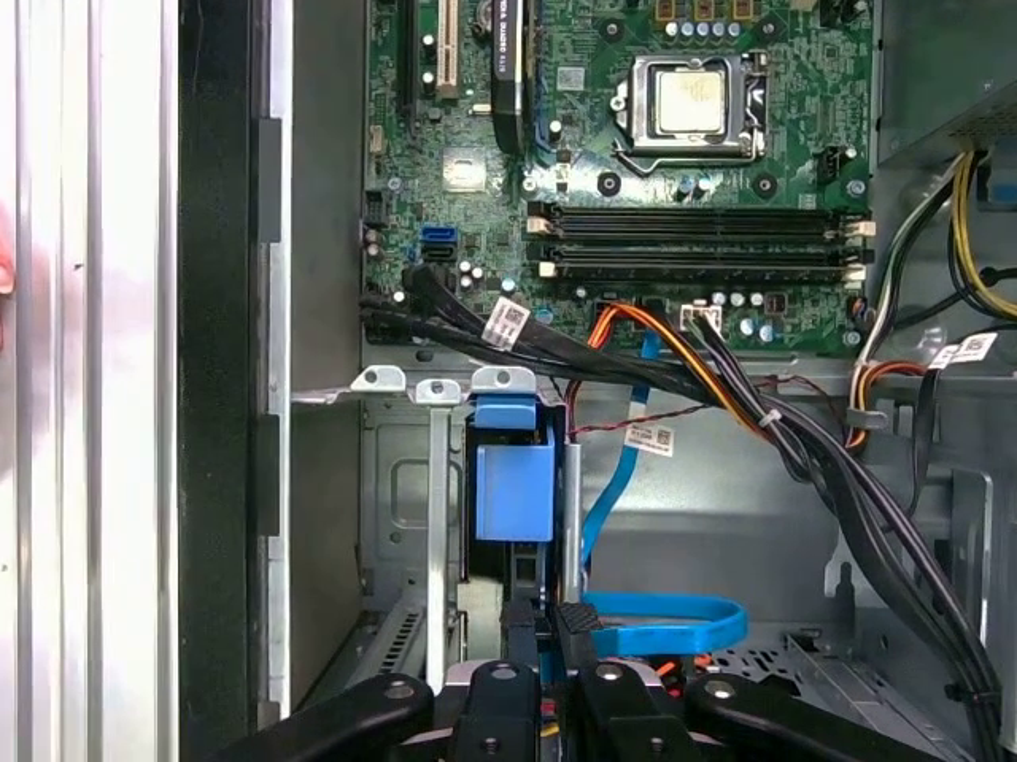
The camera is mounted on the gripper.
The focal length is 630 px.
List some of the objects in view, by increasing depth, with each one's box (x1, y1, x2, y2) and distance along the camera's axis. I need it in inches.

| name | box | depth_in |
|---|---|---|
| blue plastic latch | [583, 592, 748, 657] | 6.4 |
| blue plastic latch | [474, 394, 537, 432] | 6.6 |
| blue plastic latch | [475, 427, 555, 541] | 6.8 |
| black RAM slot | [529, 203, 863, 246] | 11.8 |
| black RAM slot | [396, 0, 420, 130] | 12.1 |
| green motherboard | [364, 0, 872, 357] | 12.1 |

